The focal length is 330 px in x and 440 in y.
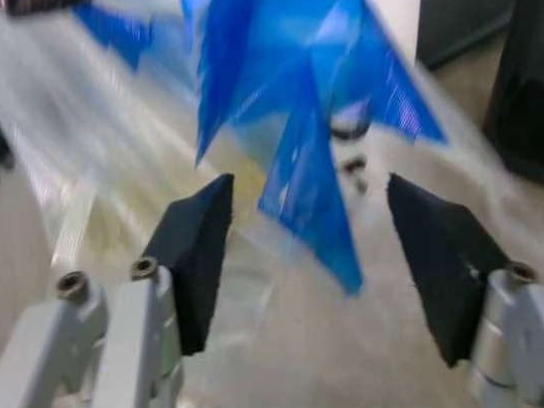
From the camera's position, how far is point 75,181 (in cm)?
24.5

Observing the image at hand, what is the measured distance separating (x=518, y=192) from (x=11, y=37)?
2.588ft

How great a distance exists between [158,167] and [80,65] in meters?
0.076

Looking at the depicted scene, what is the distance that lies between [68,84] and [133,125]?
0.044m

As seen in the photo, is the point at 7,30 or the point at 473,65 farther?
the point at 473,65

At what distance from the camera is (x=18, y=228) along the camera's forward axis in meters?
0.232

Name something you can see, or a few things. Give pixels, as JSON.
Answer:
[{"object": "blue patches", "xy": [305, 144]}]

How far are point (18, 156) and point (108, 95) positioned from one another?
64 millimetres

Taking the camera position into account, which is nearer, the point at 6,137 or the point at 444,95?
the point at 6,137

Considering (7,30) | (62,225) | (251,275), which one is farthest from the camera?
(251,275)

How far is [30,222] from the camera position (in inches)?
9.42

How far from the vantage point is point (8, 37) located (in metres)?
0.196

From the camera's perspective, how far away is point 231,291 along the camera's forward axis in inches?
14.32

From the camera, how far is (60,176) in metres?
0.240

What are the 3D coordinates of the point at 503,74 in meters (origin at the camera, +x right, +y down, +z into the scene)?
(0.450, -0.189, 0.612)

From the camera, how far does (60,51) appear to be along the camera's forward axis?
0.210m

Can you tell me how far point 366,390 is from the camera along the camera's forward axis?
48.4cm

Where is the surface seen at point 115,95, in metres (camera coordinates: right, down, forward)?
(-0.109, -0.057, 0.230)
